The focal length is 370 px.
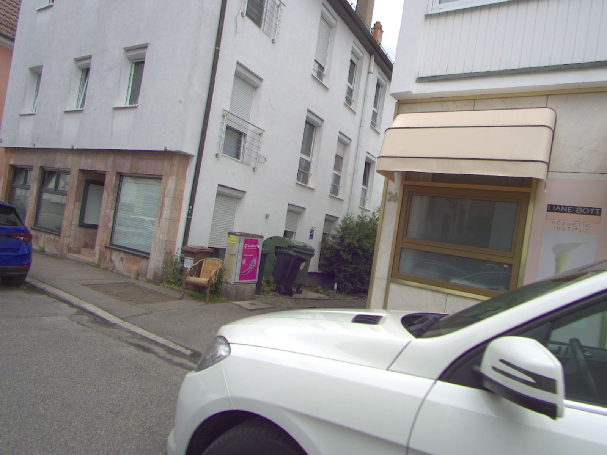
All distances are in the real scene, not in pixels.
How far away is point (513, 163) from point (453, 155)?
2.04 ft

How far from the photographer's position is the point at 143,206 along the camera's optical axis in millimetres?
8977

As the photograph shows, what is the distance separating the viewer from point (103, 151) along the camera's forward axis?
32.4 feet

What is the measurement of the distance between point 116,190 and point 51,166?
332 cm

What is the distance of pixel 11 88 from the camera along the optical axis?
13.0 meters

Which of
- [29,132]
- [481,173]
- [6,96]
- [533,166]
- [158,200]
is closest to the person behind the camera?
[533,166]

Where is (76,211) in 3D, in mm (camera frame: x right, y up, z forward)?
(-6081, 418, 10497)

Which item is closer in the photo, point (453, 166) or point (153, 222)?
point (453, 166)

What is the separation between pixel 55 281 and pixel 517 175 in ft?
26.1

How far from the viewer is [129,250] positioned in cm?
900

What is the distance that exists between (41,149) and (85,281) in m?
6.08

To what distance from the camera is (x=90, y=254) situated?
1035 centimetres

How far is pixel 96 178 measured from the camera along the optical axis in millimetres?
10782

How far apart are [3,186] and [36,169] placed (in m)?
2.27

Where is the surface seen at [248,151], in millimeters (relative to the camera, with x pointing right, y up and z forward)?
(-1423, 1924, 9994)

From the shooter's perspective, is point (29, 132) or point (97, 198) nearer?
point (97, 198)

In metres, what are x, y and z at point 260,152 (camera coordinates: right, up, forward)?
(-1.12, 1.92, 10.07)

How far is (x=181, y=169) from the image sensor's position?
27.2 feet

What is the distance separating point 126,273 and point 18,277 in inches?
93.9

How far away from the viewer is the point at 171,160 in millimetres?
8364

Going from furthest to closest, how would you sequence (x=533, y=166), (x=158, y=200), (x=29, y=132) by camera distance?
(x=29, y=132) → (x=158, y=200) → (x=533, y=166)

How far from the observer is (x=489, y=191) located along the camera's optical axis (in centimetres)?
459

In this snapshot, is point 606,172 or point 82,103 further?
point 82,103
